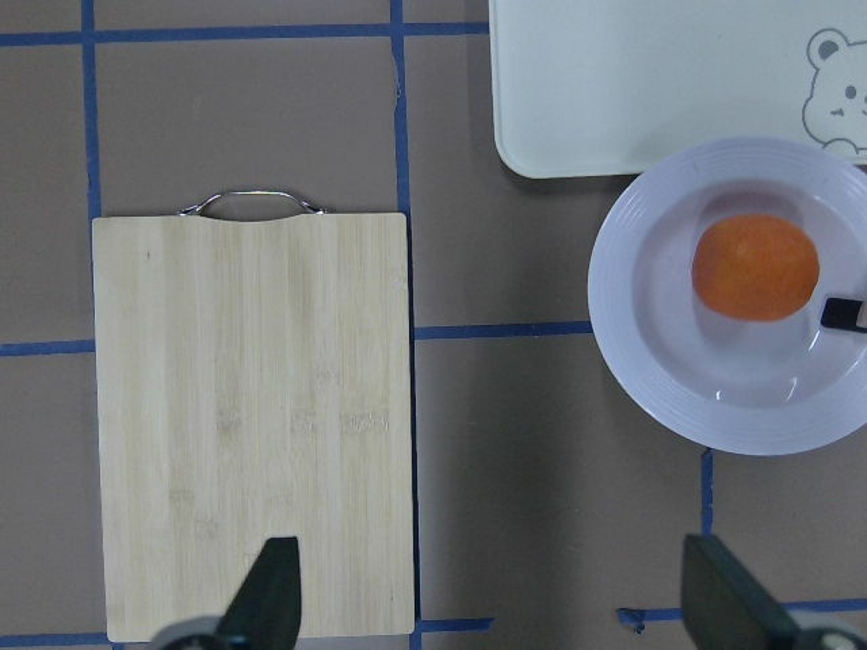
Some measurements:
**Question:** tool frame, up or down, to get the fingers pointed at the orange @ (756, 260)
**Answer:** up

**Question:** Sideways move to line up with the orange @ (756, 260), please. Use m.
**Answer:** 0.210 m right

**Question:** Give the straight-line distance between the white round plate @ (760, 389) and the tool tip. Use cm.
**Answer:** 41.9 cm

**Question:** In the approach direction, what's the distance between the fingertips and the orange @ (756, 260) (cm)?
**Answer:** 28.5 cm

